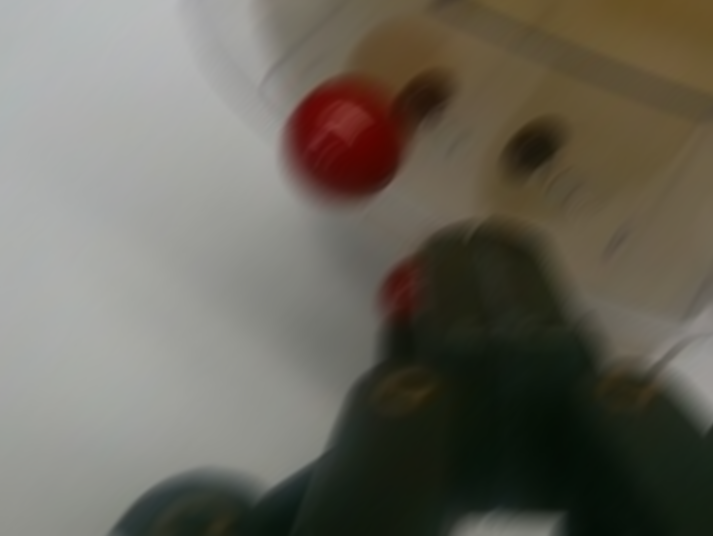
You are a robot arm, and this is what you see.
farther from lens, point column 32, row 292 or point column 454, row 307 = point column 32, row 292
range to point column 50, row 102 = 0.288 m
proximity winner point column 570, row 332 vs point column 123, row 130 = point column 570, row 332
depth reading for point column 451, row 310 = 0.088 m
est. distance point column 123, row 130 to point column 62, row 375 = 0.102 m
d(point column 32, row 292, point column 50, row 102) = 0.088 m
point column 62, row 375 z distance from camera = 0.235 m
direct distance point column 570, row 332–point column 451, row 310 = 0.016 m
